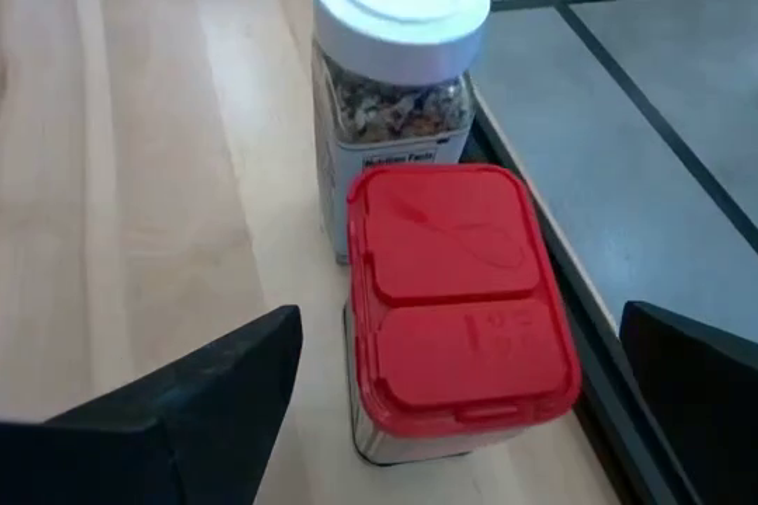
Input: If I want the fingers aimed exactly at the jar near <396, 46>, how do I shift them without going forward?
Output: Left by 1 cm, then up by 6 cm.
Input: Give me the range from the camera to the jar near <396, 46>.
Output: 10 cm.
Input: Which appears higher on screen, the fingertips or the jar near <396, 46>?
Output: The jar near <396, 46>.
